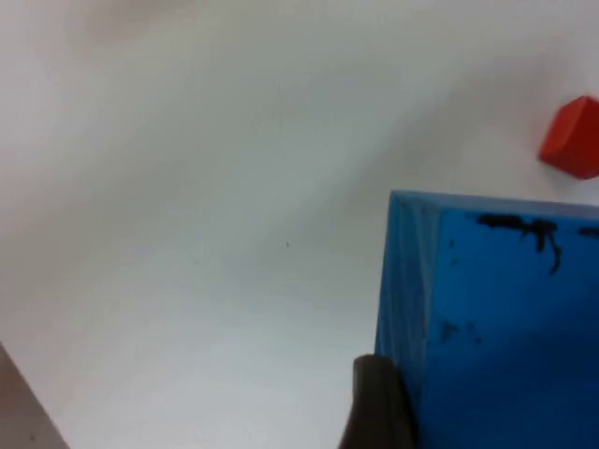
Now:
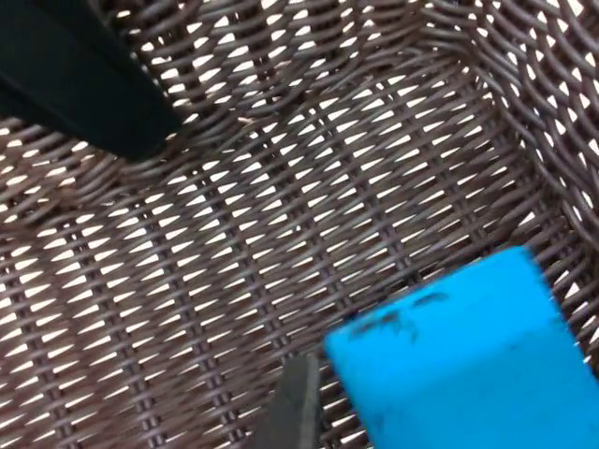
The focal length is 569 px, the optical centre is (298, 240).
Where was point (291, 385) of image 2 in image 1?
on the gripper
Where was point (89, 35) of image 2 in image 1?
out of view
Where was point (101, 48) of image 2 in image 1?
out of view
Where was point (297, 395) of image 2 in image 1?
on the gripper
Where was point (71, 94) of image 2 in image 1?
out of view
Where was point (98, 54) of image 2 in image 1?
out of view
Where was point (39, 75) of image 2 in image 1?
out of view
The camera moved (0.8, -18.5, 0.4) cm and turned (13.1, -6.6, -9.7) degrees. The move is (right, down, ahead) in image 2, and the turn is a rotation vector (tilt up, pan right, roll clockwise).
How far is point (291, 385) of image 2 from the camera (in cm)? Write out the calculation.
In image 1: it moves with the camera, so can't triangulate
Estimated depth: about 10.0 cm
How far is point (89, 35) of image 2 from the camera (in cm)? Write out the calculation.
In image 1: out of view, so can't triangulate
Estimated depth: about 15.0 cm
